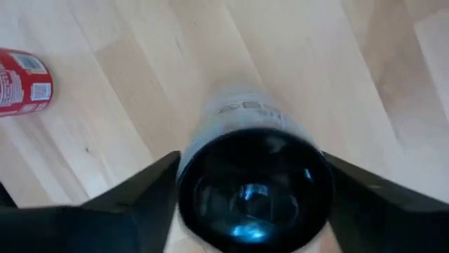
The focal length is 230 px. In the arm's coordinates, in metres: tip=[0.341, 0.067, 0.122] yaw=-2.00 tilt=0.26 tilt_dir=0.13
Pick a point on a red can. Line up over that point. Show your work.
Red can: at (25, 77)
Going straight down, the gripper lands at: (246, 166)
Error right in the picture ≈ -0.203 m
Error up in the picture ≈ 0.049 m
Picture right, in the arm's axes = (cos(yaw), sin(yaw)) = (cos(-2.00), sin(-2.00)) = (-0.416, -0.909)
Picture up, in the arm's axes = (-sin(yaw), cos(yaw)) = (0.909, -0.416)
Move = error right × picture right + error up × picture up = -0.203 × (-0.416, -0.909) + 0.049 × (0.909, -0.416) = (0.129, 0.164) m
Goal = tip + move = (0.341, 0.067) + (0.129, 0.164) = (0.470, 0.231) m
Distance to move = √(0.129² + 0.164²) = 0.209 m
Lined up already (within 0.02 m)? 0.209 ≥ 0.02, so no
